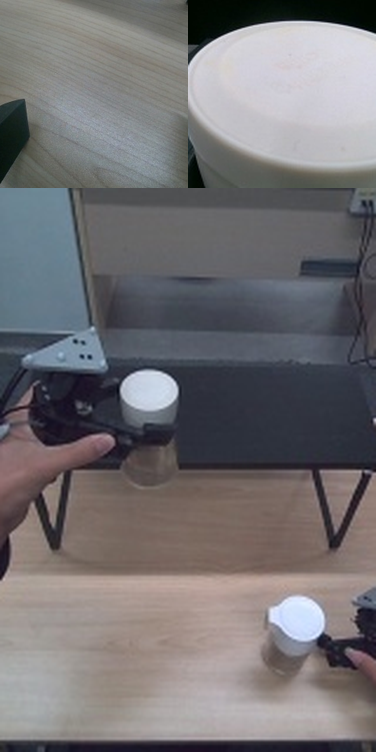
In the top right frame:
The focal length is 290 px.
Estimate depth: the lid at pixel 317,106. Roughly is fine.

~6 cm

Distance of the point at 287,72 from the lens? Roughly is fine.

~7 cm

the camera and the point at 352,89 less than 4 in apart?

yes

